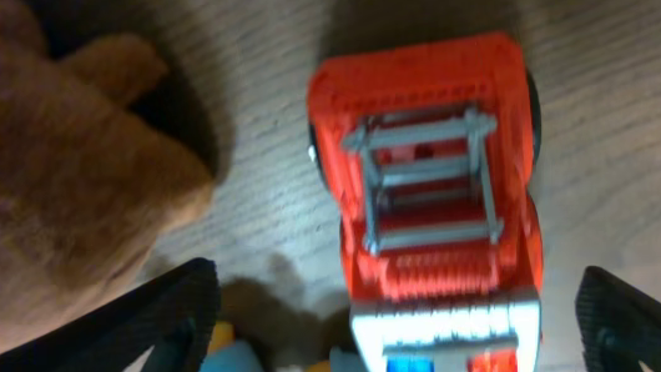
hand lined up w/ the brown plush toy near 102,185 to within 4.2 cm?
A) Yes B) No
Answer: B
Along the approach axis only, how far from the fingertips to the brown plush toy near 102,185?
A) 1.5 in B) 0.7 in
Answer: B
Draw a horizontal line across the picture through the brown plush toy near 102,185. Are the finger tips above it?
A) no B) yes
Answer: A
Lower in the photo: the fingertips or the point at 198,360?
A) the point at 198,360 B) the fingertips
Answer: A
